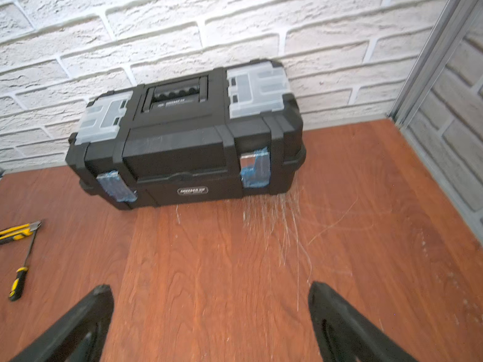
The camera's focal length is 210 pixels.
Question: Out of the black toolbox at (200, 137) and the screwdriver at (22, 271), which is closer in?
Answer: black toolbox

